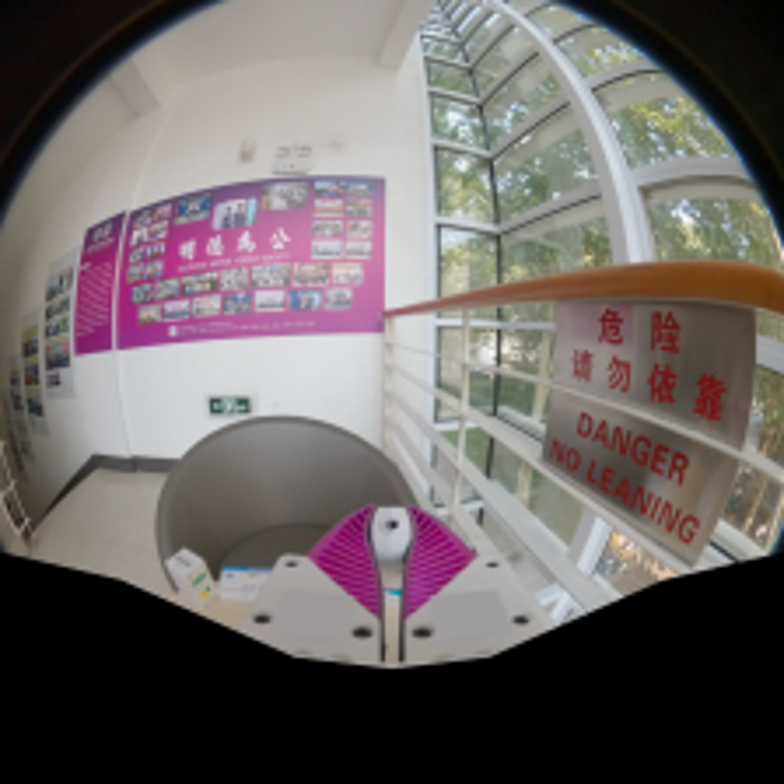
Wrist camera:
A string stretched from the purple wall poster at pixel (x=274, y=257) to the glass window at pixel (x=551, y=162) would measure 2047mm.
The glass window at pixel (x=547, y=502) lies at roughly 1773mm from the camera.
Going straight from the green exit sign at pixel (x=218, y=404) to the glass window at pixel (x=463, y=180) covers 2639mm.
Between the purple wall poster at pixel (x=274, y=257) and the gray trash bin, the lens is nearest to the gray trash bin.
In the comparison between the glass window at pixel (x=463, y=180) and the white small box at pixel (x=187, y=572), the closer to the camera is the white small box.
